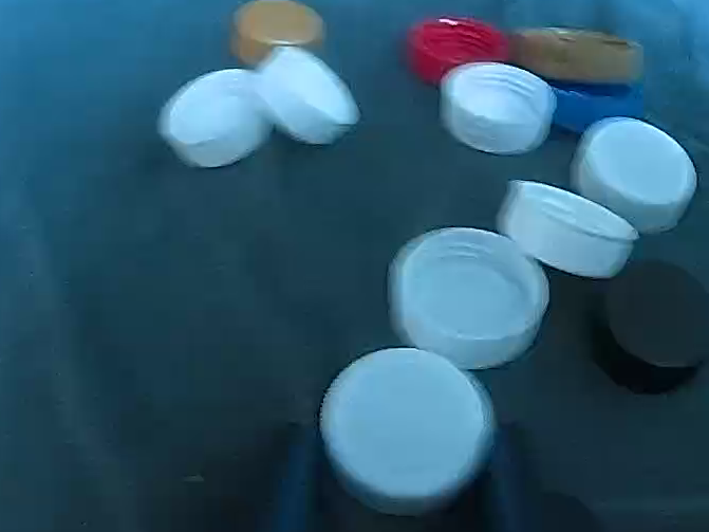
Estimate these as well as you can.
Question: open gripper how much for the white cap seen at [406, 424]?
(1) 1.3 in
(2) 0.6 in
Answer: 1

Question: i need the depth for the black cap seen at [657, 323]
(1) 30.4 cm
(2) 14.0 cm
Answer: 2

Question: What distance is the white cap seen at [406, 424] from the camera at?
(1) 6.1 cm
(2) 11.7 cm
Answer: 2

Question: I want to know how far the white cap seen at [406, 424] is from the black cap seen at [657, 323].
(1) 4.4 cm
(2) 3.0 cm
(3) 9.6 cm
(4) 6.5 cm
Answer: 4

